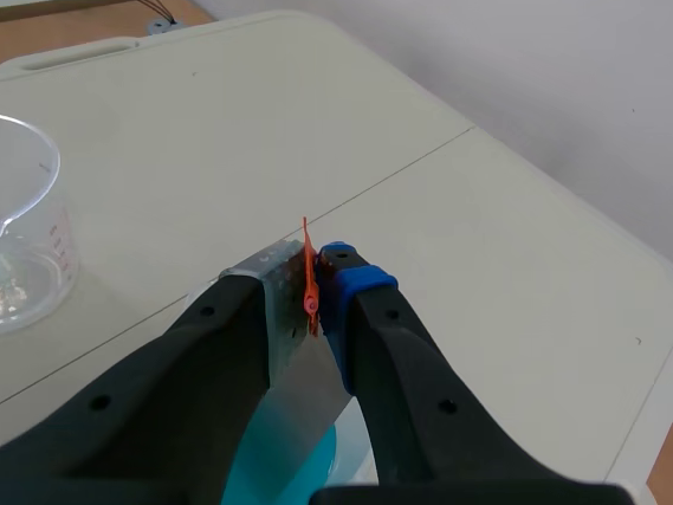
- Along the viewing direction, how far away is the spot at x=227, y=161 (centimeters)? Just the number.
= 37.0
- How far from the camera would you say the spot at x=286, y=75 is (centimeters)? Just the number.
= 45.7
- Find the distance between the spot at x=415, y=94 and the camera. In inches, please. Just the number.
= 18.9
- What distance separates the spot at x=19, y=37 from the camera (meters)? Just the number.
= 0.758
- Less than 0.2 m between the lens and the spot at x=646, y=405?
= No.
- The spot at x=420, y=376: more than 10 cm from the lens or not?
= No.
